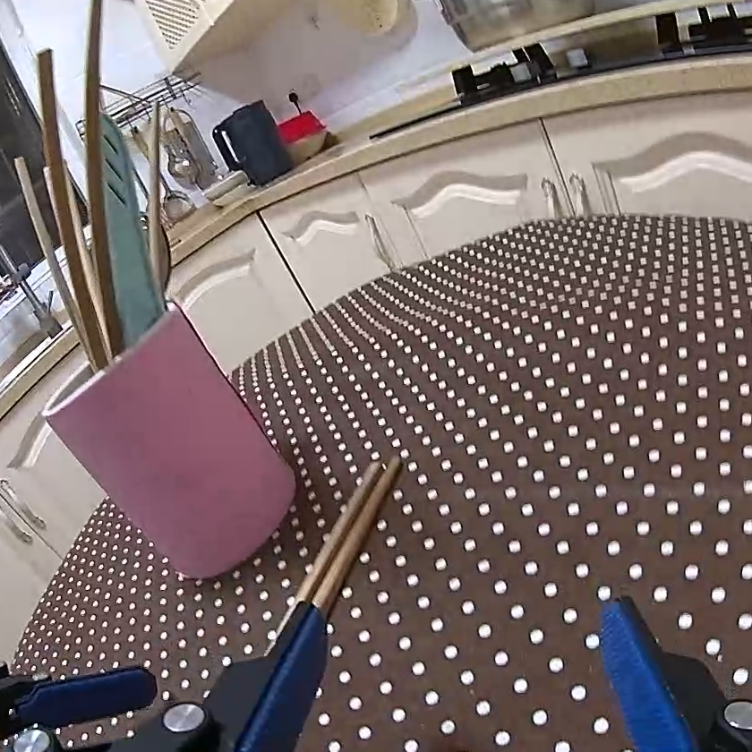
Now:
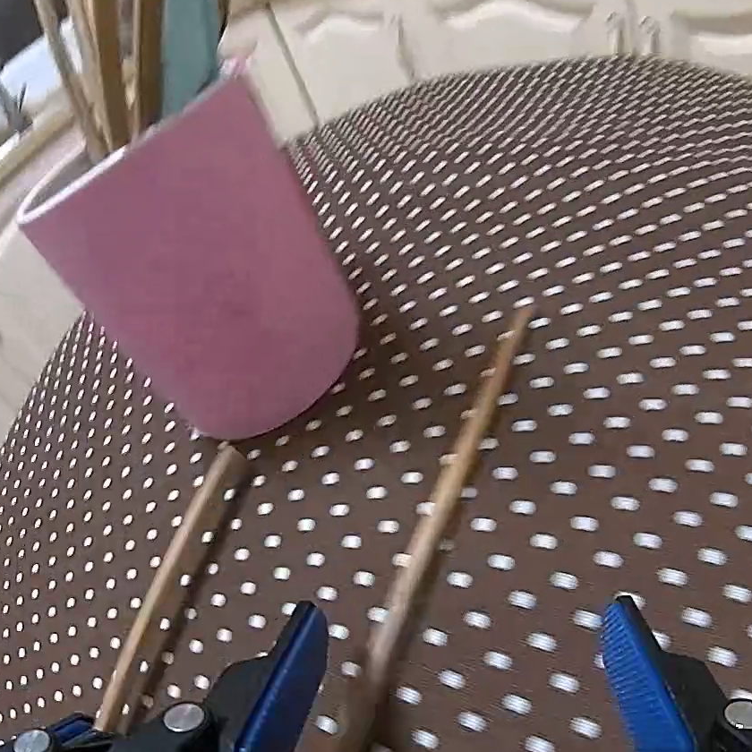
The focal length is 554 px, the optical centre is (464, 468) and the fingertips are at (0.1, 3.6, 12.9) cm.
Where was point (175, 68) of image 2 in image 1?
[128, 314]
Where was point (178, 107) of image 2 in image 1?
[136, 339]
